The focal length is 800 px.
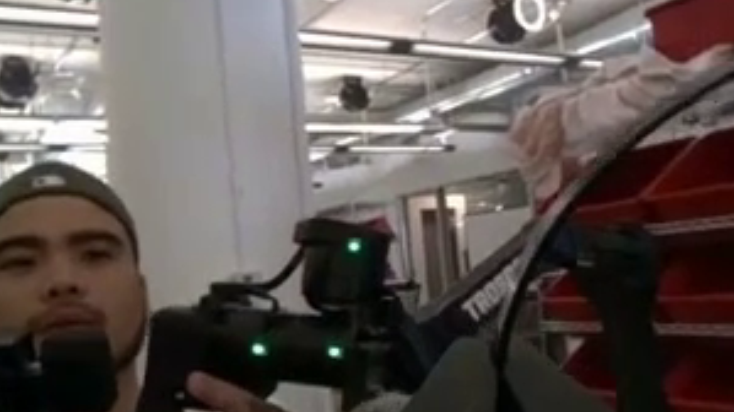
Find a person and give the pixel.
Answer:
(52,278)

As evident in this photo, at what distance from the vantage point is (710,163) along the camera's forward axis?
2365 mm

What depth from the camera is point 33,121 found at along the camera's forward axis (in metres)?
5.332

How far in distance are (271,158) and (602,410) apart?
107.44 inches

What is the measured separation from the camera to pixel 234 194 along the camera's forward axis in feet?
8.777

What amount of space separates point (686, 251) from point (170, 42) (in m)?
1.819

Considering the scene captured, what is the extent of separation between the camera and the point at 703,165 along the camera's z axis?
2.390m

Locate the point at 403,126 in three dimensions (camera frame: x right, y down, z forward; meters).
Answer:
(0.276, -0.565, 5.655)

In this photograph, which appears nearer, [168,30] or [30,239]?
[30,239]

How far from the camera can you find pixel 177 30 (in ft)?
9.027

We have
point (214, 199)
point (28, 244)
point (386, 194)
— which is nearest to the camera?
point (28, 244)

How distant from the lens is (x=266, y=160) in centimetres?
277.0

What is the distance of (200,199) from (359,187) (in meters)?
2.930

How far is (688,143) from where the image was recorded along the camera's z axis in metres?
2.488

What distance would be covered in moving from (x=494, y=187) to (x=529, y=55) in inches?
37.74

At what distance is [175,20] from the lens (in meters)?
2.756

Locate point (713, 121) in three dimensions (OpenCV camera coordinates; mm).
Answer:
(1116, -272, 2467)
